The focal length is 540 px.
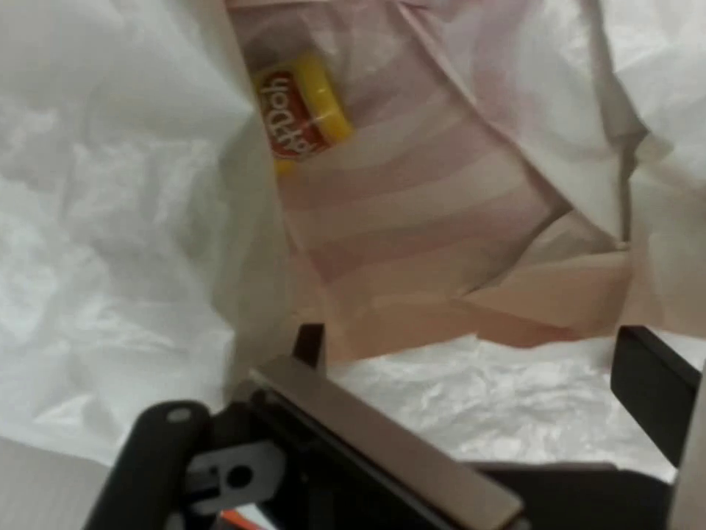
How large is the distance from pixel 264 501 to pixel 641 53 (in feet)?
0.723

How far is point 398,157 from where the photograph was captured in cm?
26.4

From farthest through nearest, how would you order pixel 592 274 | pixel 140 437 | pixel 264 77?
pixel 592 274 → pixel 264 77 → pixel 140 437

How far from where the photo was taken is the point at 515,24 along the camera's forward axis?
0.716 ft

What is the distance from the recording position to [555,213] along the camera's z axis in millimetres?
275

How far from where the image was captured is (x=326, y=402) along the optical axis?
10.5 cm

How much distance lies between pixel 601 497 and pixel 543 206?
0.686 feet

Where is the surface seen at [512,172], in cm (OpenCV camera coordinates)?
(8.0, -4.6, 26.7)

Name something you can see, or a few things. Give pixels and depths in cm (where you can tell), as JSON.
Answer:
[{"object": "plastic bag", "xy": [81, 243]}, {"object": "yellow container", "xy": [299, 112], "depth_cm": 21.4}]

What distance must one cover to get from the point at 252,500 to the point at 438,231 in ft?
0.666

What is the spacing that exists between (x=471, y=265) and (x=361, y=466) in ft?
0.758

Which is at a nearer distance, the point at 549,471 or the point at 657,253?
the point at 549,471

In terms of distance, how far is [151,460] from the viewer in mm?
92

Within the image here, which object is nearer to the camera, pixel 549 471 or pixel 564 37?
pixel 549 471

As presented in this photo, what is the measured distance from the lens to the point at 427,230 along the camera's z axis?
11.51 inches

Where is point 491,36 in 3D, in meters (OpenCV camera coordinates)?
(0.056, -0.092, 0.217)

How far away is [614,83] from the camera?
0.234 m

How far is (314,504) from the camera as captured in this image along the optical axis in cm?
9.7
